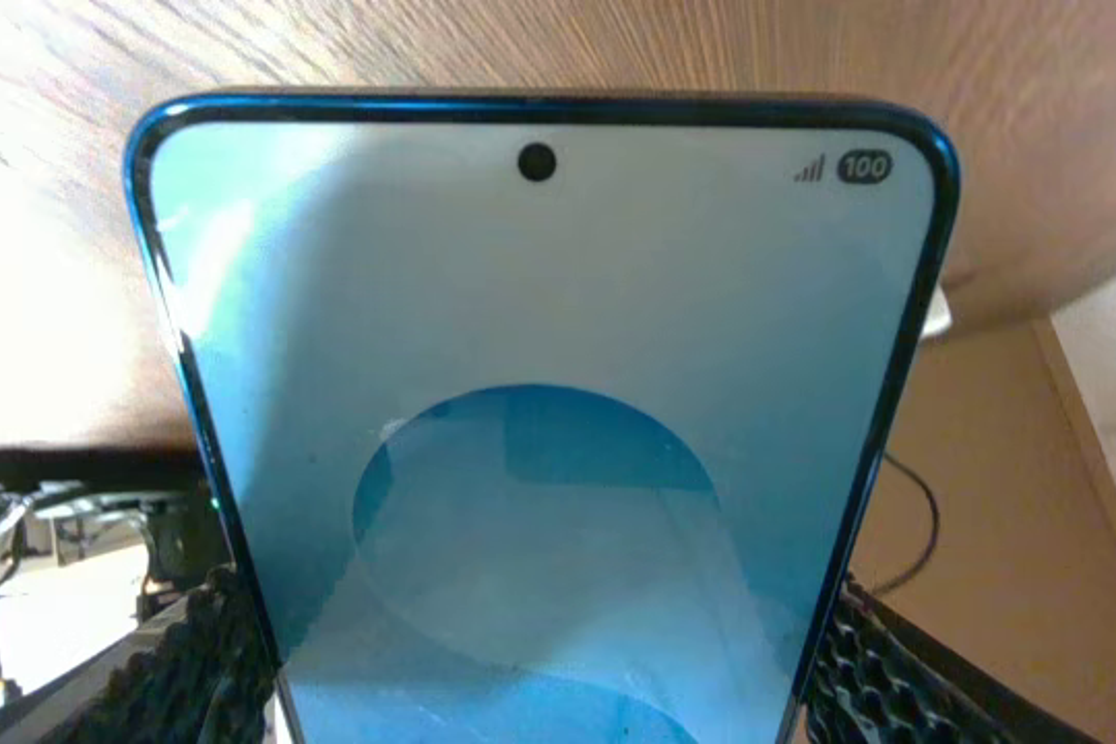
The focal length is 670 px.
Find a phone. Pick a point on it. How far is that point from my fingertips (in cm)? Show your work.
Where the fingertips would meet: at (546, 610), depth: about 9.5 cm
Phone: at (544, 311), depth: about 6.6 cm
Ahead = object depth - fingertip depth = 6.6 - 9.5 = -2.9 cm
Right of the fingertips: about 0.0 cm
Down from the fingertips: about -4.0 cm
Straight-line distance = sqrt(ahead^2 + right^2 + down^2) = sqrt((-2.9)^2 + 0.0^2 + (-4.0)^2) = 4.9 cm
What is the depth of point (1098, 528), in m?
0.756
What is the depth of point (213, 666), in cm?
7.5
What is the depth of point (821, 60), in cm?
17.5
